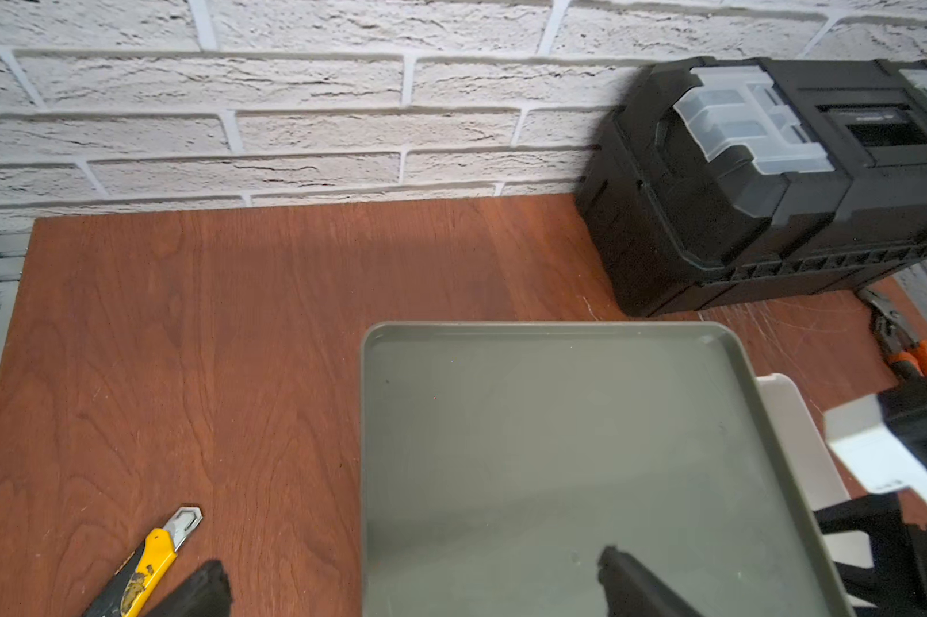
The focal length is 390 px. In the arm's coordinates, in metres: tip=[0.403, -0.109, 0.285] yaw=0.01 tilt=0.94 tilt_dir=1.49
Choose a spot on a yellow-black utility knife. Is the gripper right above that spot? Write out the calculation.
Yellow-black utility knife: at (149, 570)
Spot straight below the gripper: (381, 560)
Error right in the image ~ -0.181 m
Error up in the image ~ -0.006 m
Image right, in the arm's axes = (cos(yaw), sin(yaw)) = (cos(0.01), sin(0.01)) = (1.000, 0.010)
Image up, in the arm's axes = (-sin(yaw), cos(yaw)) = (-0.010, 1.000)
Move = error right * image right + error up * image up = -0.181 * (1.000, 0.010) + (-0.006) * (-0.010, 1.000) = (-0.181, -0.008) m
New position = tip + move = (0.403, -0.109) + (-0.181, -0.008) = (0.222, -0.117) m
Distance to move = sqrt((-0.181)**2 + (-0.008)**2) = 0.181 m
Lined up (within 0.02 m)? 0.181 >= 0.02, so no
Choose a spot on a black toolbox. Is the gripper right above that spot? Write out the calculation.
Black toolbox: at (773, 173)
Spot straight below the gripper: (381, 560)
Error right in the image ~ 0.315 m
Error up in the image ~ 0.275 m
Image right, in the arm's axes = (cos(yaw), sin(yaw)) = (cos(0.01), sin(0.01)) = (1.000, 0.010)
Image up, in the arm's axes = (-sin(yaw), cos(yaw)) = (-0.010, 1.000)
Move = error right * image right + error up * image up = 0.315 * (1.000, 0.010) + 0.275 * (-0.010, 1.000) = (0.312, 0.278) m
New position = tip + move = (0.403, -0.109) + (0.312, 0.278) = (0.715, 0.169) m
Distance to move = sqrt(0.312**2 + 0.278**2) = 0.418 m
Lined up (within 0.02 m)? 0.418 >= 0.02, so no
